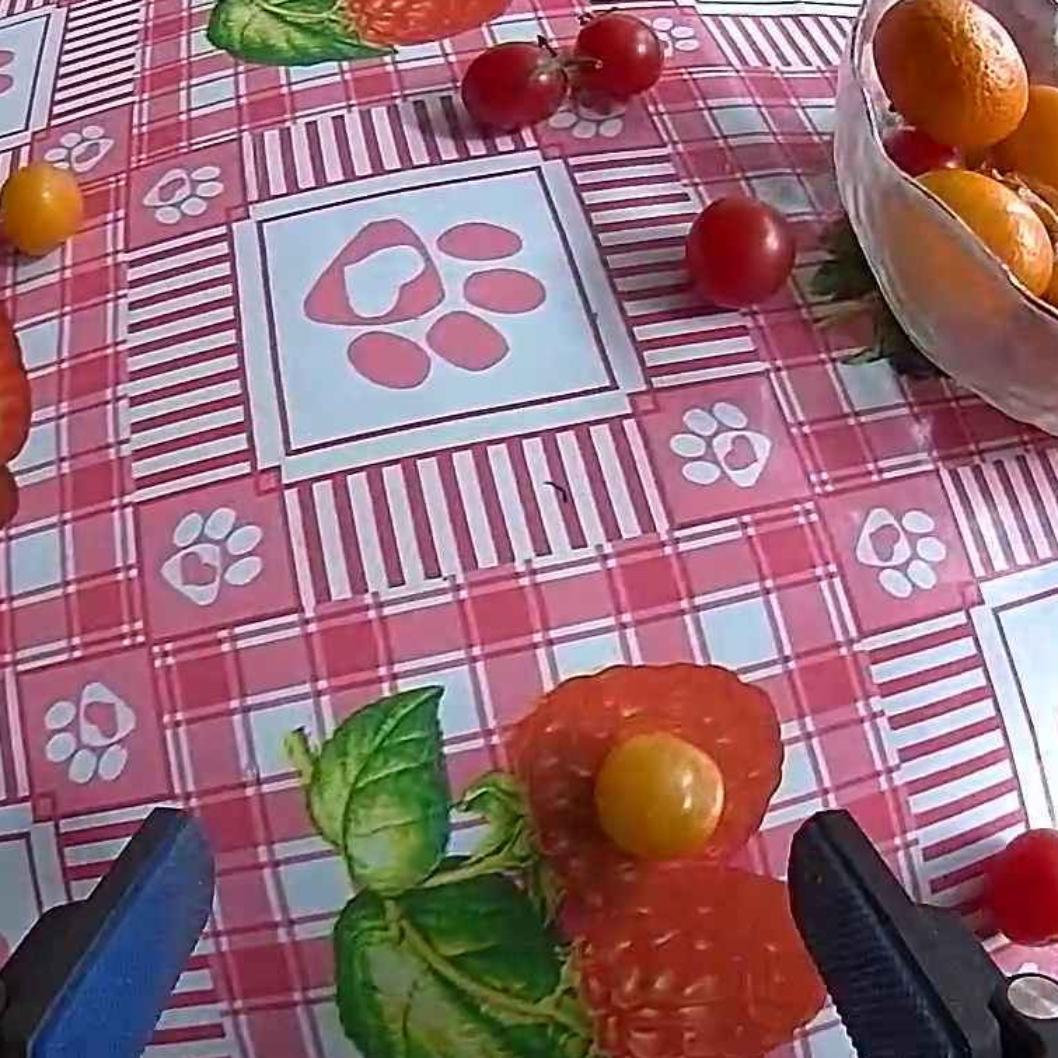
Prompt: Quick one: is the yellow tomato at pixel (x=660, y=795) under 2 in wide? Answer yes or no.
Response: Yes.

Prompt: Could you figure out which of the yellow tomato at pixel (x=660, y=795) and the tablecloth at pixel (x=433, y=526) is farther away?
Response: Probably the tablecloth.

